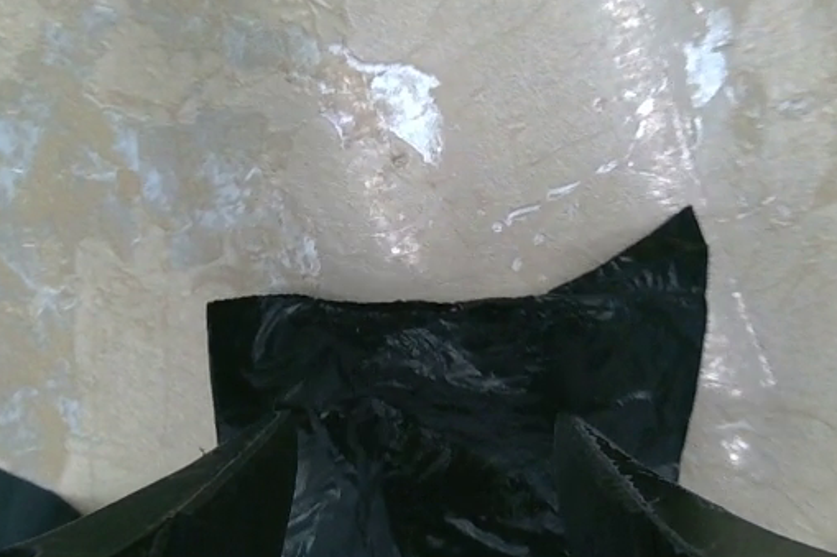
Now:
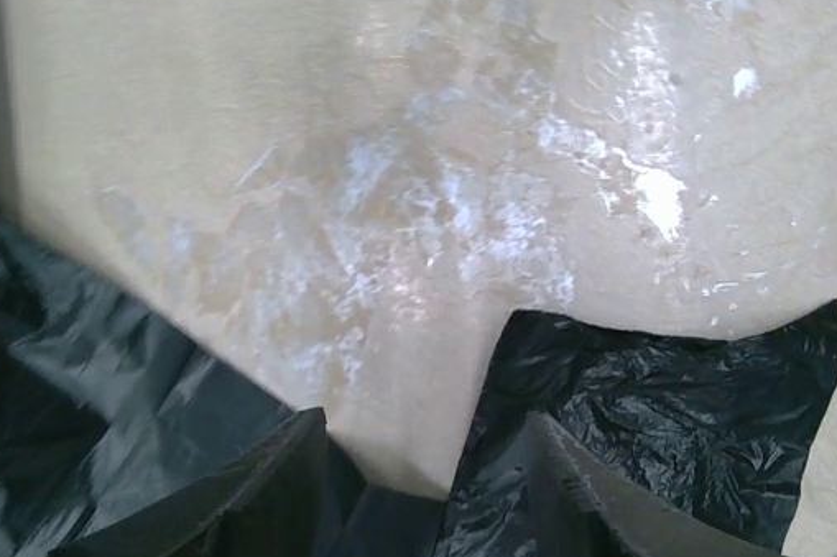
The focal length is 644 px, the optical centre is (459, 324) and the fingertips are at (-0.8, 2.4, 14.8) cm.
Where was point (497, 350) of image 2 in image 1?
[213, 359]
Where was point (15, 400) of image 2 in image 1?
out of view
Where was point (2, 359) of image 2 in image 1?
out of view
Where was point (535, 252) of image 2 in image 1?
[256, 216]
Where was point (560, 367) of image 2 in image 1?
[316, 367]
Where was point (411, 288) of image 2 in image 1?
[113, 294]
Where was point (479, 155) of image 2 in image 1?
[153, 95]
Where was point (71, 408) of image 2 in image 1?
out of view
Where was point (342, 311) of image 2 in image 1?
[37, 340]
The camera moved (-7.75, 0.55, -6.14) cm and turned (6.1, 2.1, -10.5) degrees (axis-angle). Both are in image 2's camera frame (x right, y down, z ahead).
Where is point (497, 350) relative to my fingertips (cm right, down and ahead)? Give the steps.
Same point in image 1: (213, 359)
Lens distortion: small
Without the rotation = (213, 359) rotated by (-6.1, -2.1, 10.5) degrees = (175, 380)
Shift in x = 175 − 497 = -322 px
Pixels from centre = 175 − 459 = -284 px
Depth = (focal length × move right − pixels from centre × move ahead) ÷ shift = (644 × (-7.75) − (-284) × (-6.14)) ÷ (-322) = (-4991 − 1743.76) ÷ (-322) = -6734.76 ÷ (-322) = 20.9 cm
Right of the camera = (x − centre x) × depth ÷ focal length = (497 − 459) × 20.9 ÷ 644 = 1.2 cm
Down from the camera = (y − centre y) × depth ÷ focal length = (350 − 324) × 20.9 ÷ 644 = 0.8 cm
Offset = (right, down, depth) − fingertips = (1.2, 0.8, 20.9) − (-0.8, 2.4, 14.8) = (2.0, -1.6, 6.1) cm
If I closed now, would that point be between the fingertips? no
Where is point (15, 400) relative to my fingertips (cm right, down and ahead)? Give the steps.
Same point in image 1: out of view, so can't triangulate
Depth by eye ≈ 21.3 cm
Right of the camera ≈ -14.9 cm
Down from the camera ≈ 2.6 cm
Offset = (right, down, depth) − fingertips = (-14.9, 2.6, 21.3) − (-0.8, 2.4, 14.8) = (-14.1, 0.2, 6.5) cm
If I closed now, would that point be between the fingertips? no
